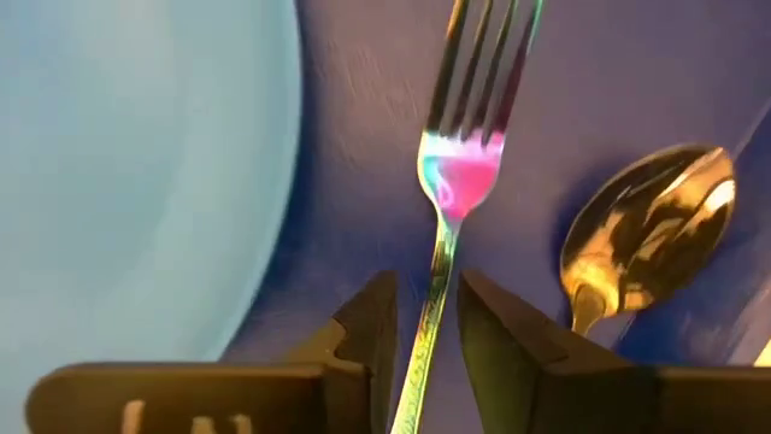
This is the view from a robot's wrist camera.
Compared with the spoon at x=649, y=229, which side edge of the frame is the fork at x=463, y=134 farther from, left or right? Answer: right
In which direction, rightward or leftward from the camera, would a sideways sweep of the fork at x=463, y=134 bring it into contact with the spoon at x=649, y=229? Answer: rightward
